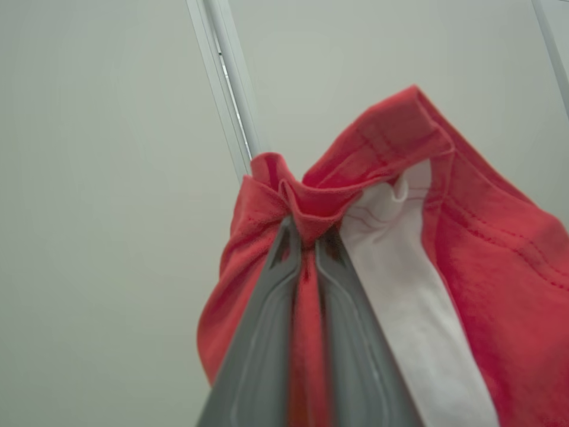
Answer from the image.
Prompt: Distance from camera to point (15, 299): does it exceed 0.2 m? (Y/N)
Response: Y

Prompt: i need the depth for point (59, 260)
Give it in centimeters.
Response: Maybe 42.4 cm.

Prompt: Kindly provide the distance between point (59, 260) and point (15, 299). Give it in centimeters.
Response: ~6.9 cm

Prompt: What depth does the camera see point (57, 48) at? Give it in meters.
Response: Around 0.448 m.

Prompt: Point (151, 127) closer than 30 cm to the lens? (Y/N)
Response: N

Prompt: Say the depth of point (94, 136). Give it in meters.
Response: 0.449 m or so.

